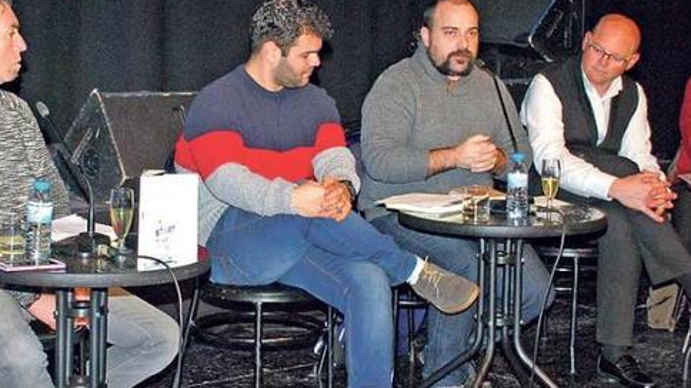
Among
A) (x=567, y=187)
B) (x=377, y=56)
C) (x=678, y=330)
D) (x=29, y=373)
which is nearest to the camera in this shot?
(x=29, y=373)

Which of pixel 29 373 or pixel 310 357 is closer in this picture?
pixel 29 373

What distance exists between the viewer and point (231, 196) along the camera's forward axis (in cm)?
393

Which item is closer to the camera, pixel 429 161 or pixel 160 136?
pixel 429 161

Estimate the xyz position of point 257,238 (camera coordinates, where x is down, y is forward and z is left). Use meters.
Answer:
(0.12, 3.98, 0.24)

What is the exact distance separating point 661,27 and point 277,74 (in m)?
5.24

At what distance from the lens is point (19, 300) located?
352 centimetres

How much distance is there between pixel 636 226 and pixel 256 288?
147cm

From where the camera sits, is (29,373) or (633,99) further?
(633,99)

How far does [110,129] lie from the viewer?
473cm

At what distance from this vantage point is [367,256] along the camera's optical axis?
13.3ft

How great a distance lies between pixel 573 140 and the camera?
16.6ft

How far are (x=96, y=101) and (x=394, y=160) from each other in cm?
97

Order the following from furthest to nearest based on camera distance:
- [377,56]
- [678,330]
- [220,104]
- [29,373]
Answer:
1. [377,56]
2. [678,330]
3. [220,104]
4. [29,373]

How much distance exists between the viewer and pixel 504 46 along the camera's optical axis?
6.01m

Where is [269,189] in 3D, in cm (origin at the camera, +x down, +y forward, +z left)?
(-1, 389, 20)

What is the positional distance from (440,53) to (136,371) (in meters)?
1.42

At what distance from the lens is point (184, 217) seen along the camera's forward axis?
323 cm

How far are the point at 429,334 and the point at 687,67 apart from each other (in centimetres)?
515

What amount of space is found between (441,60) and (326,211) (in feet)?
2.61

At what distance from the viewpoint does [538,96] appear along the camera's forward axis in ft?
16.3

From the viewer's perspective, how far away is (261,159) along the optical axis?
409 cm

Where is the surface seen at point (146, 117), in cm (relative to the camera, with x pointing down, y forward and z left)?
(-27, 524, 71)
